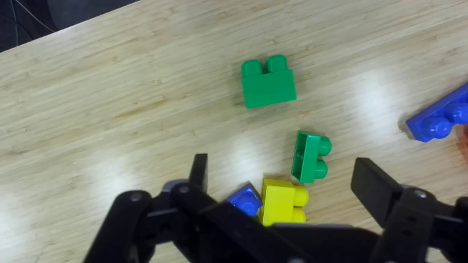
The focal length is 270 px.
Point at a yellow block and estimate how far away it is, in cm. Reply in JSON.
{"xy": [283, 195], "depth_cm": 35.1}
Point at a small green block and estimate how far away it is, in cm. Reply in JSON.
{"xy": [268, 88], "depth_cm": 32.6}
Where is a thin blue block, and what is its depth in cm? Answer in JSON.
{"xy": [431, 123], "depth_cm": 33.1}
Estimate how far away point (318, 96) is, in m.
0.361
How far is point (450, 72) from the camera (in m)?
0.354
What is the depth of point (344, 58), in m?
0.352
